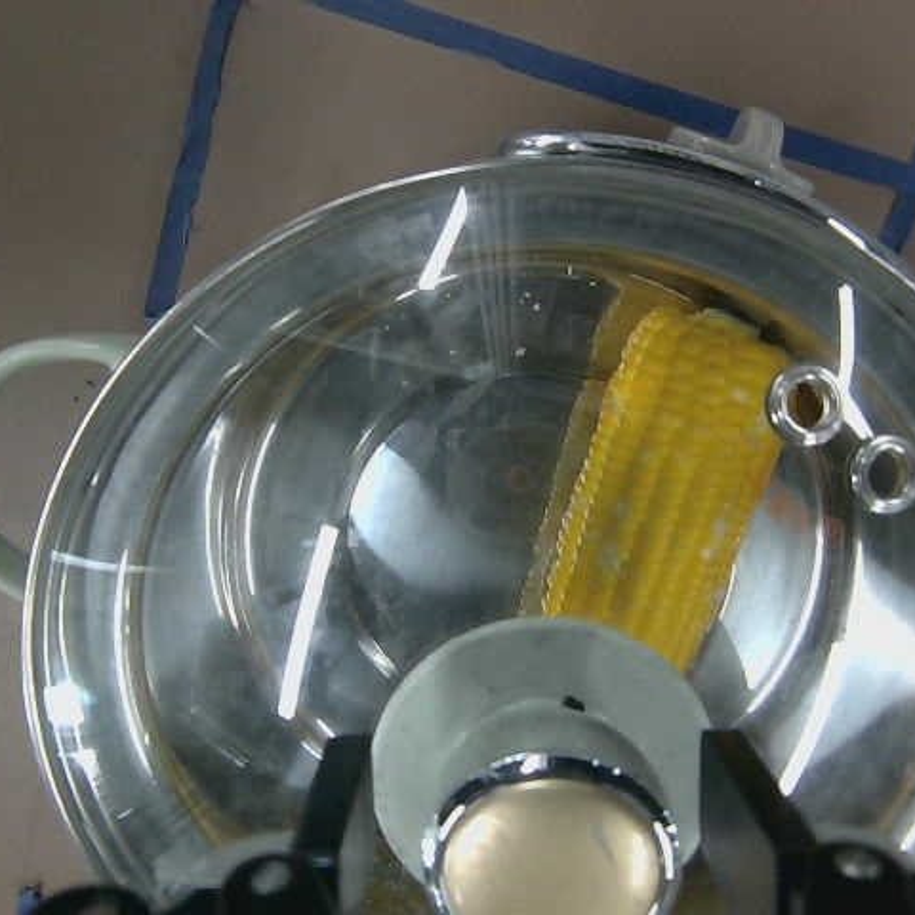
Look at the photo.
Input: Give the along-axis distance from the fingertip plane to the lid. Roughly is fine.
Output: approximately 96mm
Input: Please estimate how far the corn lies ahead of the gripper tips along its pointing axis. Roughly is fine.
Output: approximately 80mm
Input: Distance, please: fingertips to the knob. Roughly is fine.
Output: approximately 15mm
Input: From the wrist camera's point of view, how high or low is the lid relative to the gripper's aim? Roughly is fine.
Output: up by 14mm
